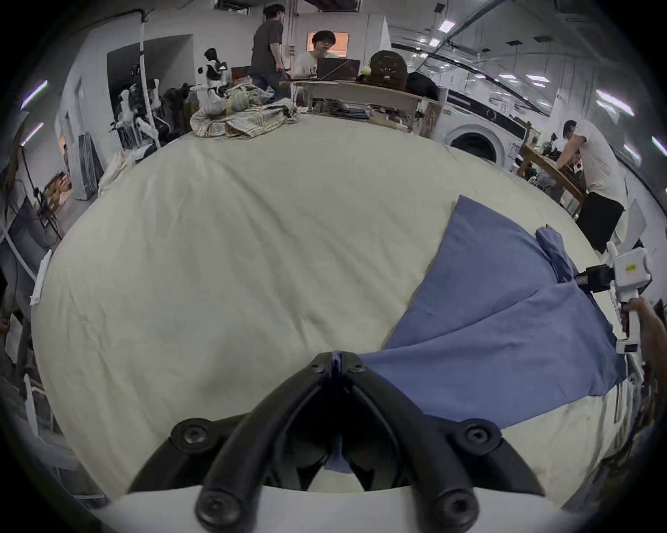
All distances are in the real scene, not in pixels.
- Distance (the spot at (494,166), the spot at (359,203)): 78.8 centimetres
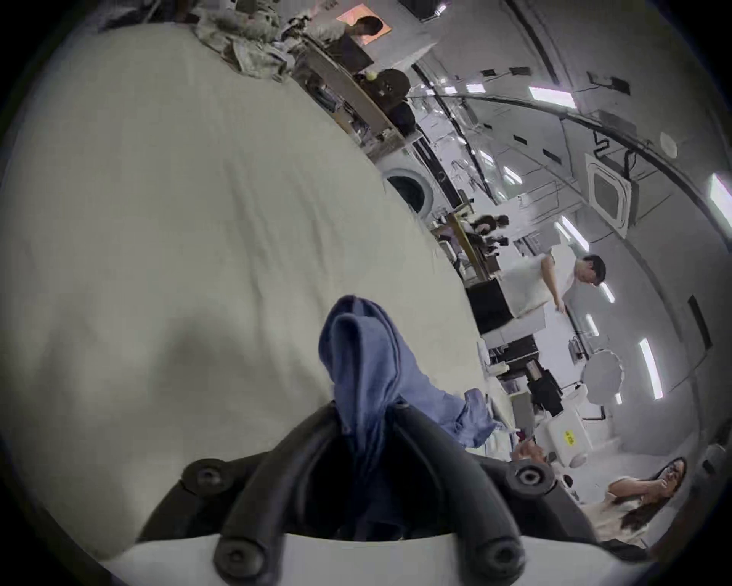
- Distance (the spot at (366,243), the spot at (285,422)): 34.1 centimetres
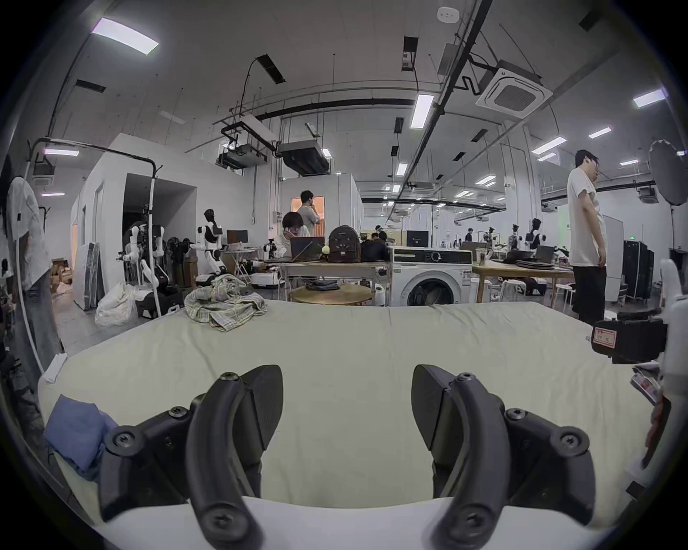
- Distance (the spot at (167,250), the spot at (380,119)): 715.5 centimetres
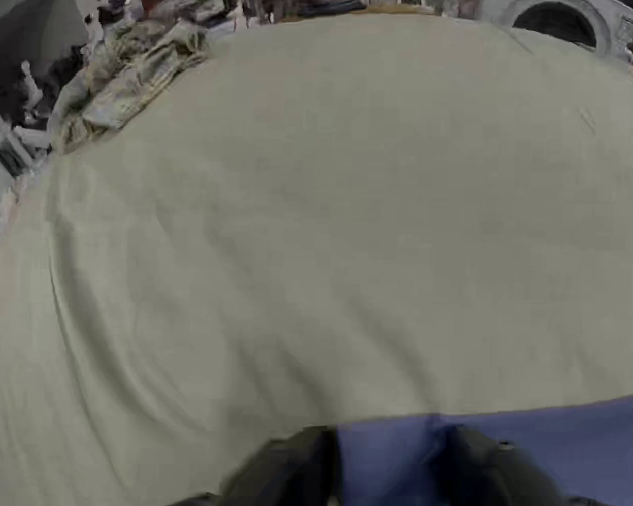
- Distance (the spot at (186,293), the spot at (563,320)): 18.8 centimetres
